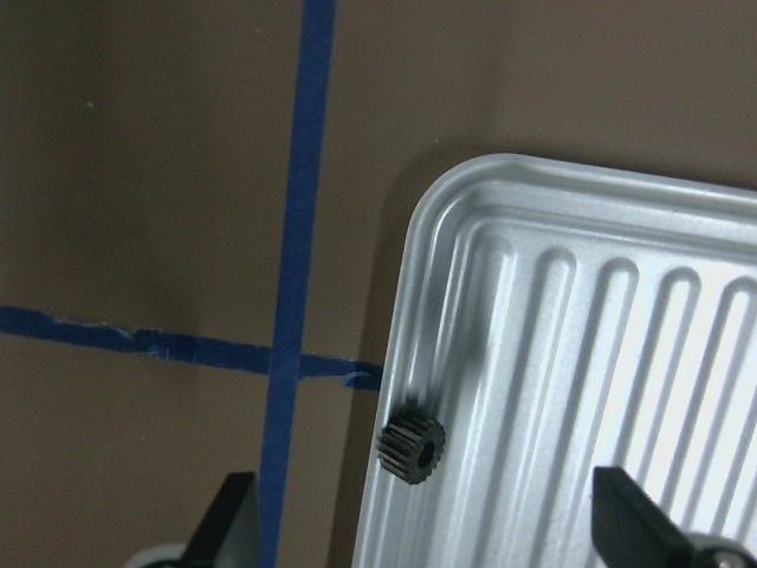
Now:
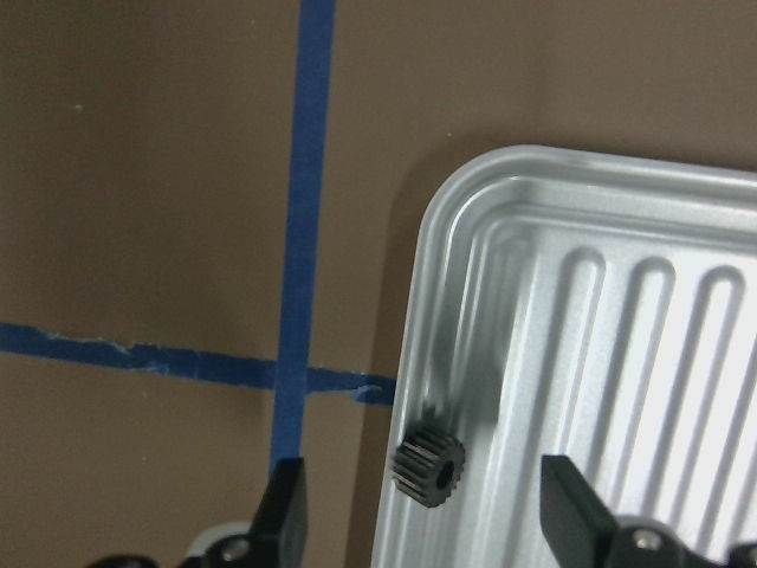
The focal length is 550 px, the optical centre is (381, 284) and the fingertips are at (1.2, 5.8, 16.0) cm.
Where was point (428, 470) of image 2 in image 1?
[411, 449]
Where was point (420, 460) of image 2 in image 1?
[404, 440]
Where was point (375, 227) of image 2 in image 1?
[367, 225]
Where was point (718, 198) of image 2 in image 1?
[678, 205]
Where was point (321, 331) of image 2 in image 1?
[314, 320]
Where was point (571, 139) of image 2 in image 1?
[548, 148]
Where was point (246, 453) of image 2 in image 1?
[241, 435]
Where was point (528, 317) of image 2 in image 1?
[505, 311]
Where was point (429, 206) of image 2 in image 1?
[417, 207]
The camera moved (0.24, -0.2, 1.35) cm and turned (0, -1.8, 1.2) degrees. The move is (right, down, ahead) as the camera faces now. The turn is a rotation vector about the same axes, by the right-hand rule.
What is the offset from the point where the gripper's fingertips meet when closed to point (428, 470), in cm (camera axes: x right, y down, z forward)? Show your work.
Same point in image 1: (411, 449)
Lens distortion: small
Without the rotation = (411, 449) rotated by (0, 1.8, -1.2) degrees = (432, 449)
Parallax in y = 449 - 470 = -21 px
Pixels from centre = 449 - 284 = 165 px
Depth = (focal length · move down - pixels from centre · move ahead) / parallax = (550 · (-0.2) - 165 · 1.35) / (-21) = (-110 - 222.75) / (-21) = -332.75 / (-21) = 15.8 cm
Right of the camera = (x - centre x) · depth / focal length = (428 - 381) · 15.8 / 550 = 1.4 cm
Down from the camera = (y - centre y) · depth / focal length = (470 - 284) · 15.8 / 550 = 5.3 cm
From the fingertips = (right, down, depth) - fingertips = (1.4, 5.3, 15.8) - (1.2, 5.8, 16.0) = (0.2, -0.5, -0.2) cm
Would closing now pinch that exact spot? yes
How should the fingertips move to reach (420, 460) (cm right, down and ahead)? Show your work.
Same point in image 1: (404, 440)
Lens distortion: small
Without the rotation = (404, 440) rotated by (0, 1.8, -1.2) degrees = (425, 440)
Parallax in y = 440 - 460 = -20 px
Pixels from centre = 440 - 284 = 156 px
Depth = (focal length · move down - pixels from centre · move ahead) / parallax = (550 · (-0.2) - 156 · 1.35) / (-20) = (-110 - 210.6) / (-20) = -320.6 / (-20) = 16.0 cm
Right of the camera = (x - centre x) · depth / focal length = (420 - 381) · 16.0 / 550 = 1.1 cm
Down from the camera = (y - centre y) · depth / focal length = (460 - 284) · 16.0 / 550 = 5.1 cm
From the fingertips = (right, down, depth) - fingertips = (1.1, 5.1, 16.0) - (1.2, 5.8, 16.0) = (-0.1, -0.7, 0.0) cm
Would closing now pinch that exact spot? yes
